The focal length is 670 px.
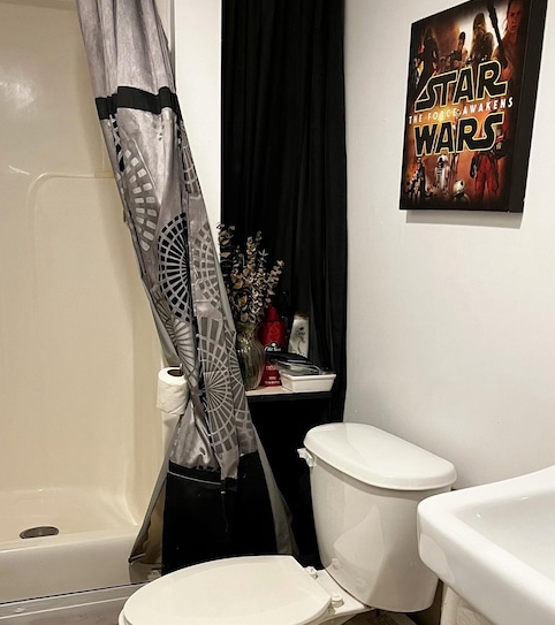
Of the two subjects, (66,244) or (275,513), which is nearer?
(275,513)

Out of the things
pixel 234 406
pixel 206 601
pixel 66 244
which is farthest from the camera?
pixel 66 244

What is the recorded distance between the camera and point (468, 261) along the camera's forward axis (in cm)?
163

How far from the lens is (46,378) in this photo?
258 centimetres

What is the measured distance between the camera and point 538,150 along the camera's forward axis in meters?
1.42

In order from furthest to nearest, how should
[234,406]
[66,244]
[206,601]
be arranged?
[66,244] → [234,406] → [206,601]

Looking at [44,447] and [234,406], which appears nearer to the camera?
[234,406]

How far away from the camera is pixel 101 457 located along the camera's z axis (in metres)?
2.64

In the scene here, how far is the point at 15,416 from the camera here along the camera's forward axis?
2.55 meters

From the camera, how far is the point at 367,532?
1.59 metres

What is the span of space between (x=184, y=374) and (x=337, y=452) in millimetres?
495

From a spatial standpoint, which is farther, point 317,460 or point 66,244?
point 66,244

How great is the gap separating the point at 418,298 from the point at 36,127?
156cm

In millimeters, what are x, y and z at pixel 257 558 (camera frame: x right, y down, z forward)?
(-52, 638, 1722)

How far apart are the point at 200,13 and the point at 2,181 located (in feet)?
3.34

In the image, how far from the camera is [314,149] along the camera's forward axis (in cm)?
213

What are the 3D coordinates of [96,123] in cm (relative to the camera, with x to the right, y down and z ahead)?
(-68, -71, 253)

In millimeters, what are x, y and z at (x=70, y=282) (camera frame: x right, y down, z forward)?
(-795, -115, 2566)

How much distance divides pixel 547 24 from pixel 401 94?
518 millimetres

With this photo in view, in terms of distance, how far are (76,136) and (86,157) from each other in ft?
0.27

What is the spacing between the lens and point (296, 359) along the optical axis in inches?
85.0

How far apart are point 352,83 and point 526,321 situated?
1018 millimetres

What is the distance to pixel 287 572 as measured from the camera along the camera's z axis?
1.65 meters
